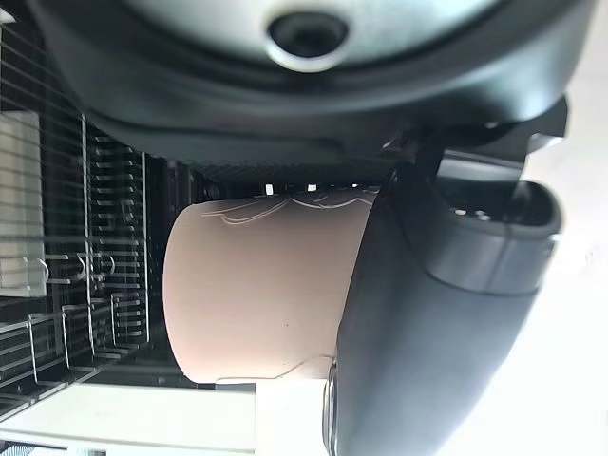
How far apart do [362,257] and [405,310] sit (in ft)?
0.06

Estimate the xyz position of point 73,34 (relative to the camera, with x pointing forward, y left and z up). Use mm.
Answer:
(41, 36, 30)

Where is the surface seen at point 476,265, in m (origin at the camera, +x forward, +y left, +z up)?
(0.055, -0.030, -0.005)

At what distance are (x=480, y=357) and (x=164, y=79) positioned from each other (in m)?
0.08

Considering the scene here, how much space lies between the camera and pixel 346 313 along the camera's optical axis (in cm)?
8.4

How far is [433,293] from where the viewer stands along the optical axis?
60mm

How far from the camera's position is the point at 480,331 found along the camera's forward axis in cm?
6.3

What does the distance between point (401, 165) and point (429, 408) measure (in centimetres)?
6.0

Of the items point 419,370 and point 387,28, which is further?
point 419,370

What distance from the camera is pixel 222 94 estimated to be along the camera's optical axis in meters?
0.05

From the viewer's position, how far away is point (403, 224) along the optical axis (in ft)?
0.20

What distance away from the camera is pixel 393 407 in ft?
0.25

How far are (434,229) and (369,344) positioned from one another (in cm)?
3.5

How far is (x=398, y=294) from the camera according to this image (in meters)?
0.06

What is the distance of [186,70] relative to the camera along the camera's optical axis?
0.04 m

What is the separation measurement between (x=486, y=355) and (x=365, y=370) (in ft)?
0.10

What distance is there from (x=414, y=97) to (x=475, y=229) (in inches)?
1.01

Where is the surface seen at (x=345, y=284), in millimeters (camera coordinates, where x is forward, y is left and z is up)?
(89, -9, -14)

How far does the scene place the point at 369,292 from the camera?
7.3 centimetres

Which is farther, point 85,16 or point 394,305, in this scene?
point 394,305
